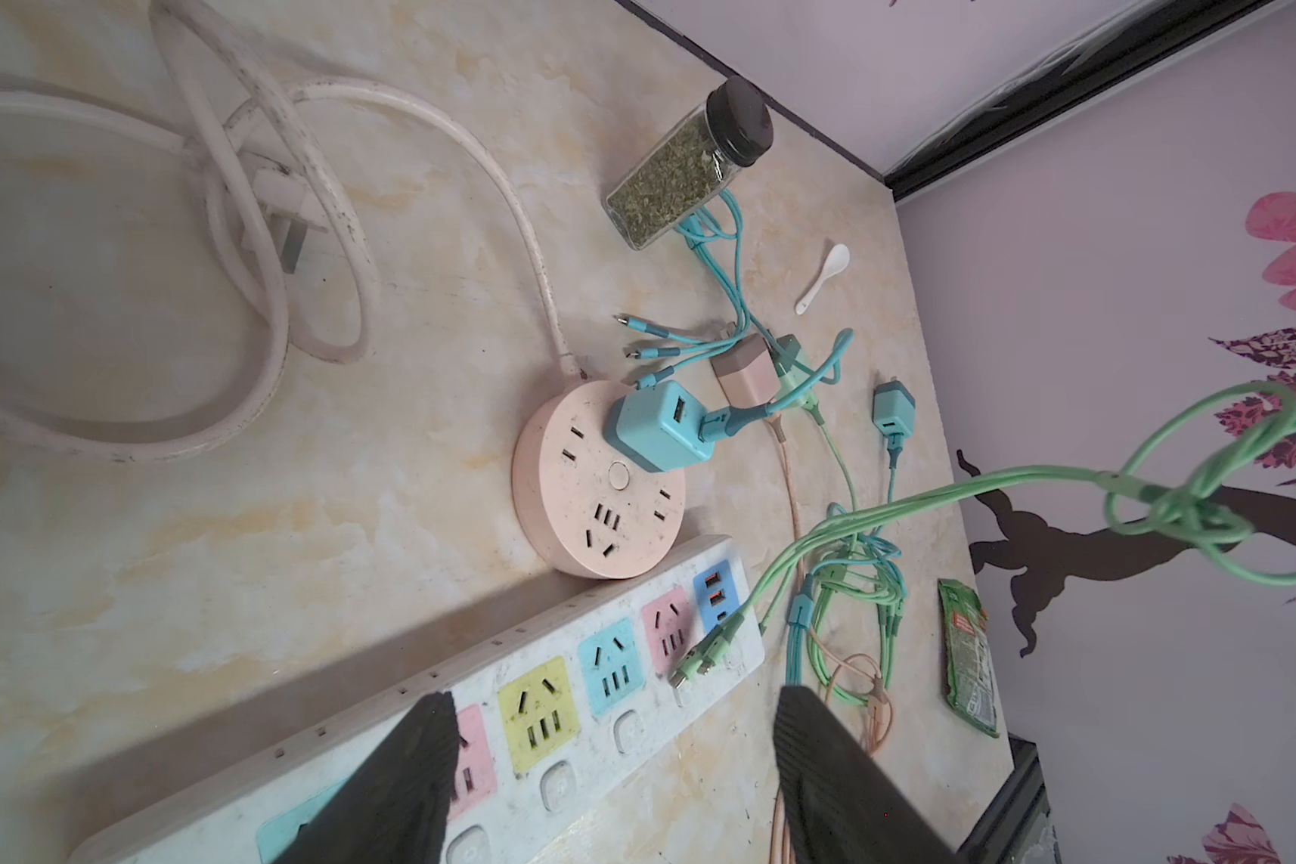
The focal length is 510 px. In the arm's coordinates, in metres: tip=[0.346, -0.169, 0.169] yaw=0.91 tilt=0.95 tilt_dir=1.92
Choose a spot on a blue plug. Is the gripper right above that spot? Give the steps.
Blue plug: pixel (657, 425)
Where the gripper would land: (384, 655)
Error right in the picture ≈ 0.094 m
Error up in the picture ≈ 0.094 m
Picture right, in the arm's axes = (cos(yaw), sin(yaw)) = (cos(0.91), sin(0.91)) = (0.614, 0.790)
Picture up, in the arm's axes = (-sin(yaw), cos(yaw)) = (-0.790, 0.614)
Move = error right × picture right + error up × picture up = 0.094 × (0.614, 0.790) + 0.094 × (-0.790, 0.614) = (-0.017, 0.132) m
Goal = tip + move = (0.346, -0.169) + (-0.017, 0.132) = (0.329, -0.037) m
Distance to move = √((-0.017)² + 0.132²) = 0.133 m
Lined up (within 0.02 m)? 0.133 ≥ 0.02, so no
